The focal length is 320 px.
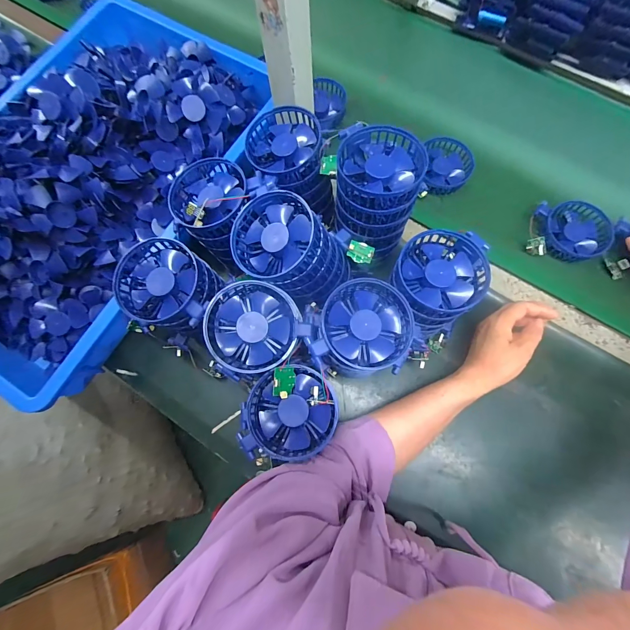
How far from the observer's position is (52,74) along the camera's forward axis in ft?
1.305

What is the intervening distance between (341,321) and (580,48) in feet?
2.140

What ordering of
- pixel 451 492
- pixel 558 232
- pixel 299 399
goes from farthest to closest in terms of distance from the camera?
pixel 558 232
pixel 451 492
pixel 299 399

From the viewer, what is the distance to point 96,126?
1.320 feet

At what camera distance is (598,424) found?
0.420 metres

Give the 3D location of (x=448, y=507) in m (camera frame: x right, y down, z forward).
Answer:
(0.173, 0.251, 0.414)

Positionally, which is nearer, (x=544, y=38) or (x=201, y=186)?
(x=201, y=186)

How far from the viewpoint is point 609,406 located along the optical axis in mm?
416

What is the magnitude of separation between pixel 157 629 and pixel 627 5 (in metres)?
0.923

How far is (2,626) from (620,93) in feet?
5.573

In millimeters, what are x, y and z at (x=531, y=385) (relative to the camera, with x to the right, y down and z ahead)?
(293, 96, 434)

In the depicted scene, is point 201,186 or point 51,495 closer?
point 201,186

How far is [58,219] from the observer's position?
0.392 metres

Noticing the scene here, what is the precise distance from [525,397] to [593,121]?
53.2 centimetres

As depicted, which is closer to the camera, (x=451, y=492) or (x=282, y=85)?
(x=282, y=85)

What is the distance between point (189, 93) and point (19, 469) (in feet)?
2.755

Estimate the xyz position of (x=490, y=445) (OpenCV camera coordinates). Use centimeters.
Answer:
(23.4, 17.4, 42.5)

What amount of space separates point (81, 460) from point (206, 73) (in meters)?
0.888

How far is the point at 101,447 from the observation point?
0.813m

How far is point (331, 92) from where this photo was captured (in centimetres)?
54.2

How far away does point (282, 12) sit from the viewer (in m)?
0.300

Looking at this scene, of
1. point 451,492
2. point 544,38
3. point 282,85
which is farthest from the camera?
point 544,38

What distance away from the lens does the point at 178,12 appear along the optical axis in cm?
64.2
